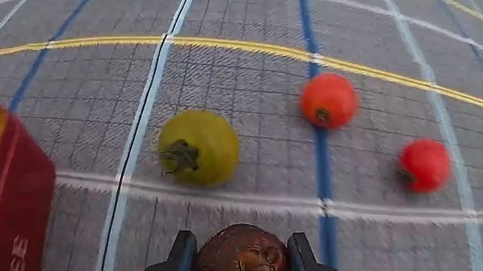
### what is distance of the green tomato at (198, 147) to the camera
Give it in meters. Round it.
0.12 meters.

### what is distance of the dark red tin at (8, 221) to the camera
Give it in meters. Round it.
0.10 meters.

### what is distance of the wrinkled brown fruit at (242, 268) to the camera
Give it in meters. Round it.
0.10 meters.

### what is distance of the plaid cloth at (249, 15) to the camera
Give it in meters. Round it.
0.23 meters.

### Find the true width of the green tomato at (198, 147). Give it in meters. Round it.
0.04 meters.

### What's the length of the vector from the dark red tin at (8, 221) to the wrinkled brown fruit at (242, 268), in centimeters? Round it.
10 centimeters.

